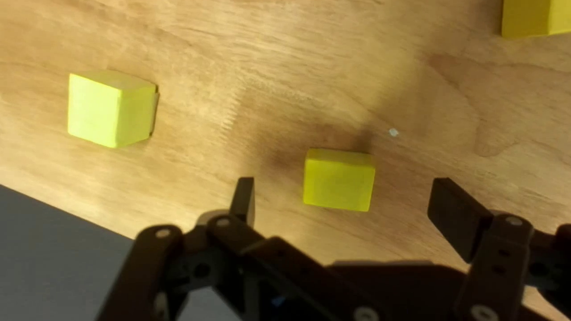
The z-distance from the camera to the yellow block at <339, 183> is 17.5 centimeters.
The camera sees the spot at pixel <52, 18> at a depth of 18.3 centimeters.
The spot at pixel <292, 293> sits 7.8 centimeters from the camera.
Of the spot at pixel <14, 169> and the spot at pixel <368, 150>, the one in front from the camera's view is the spot at pixel <368, 150>.
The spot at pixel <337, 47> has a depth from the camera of 16.9 centimeters.
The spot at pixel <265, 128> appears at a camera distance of 19.1 centimeters.
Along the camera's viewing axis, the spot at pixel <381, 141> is 18.5 centimeters out.
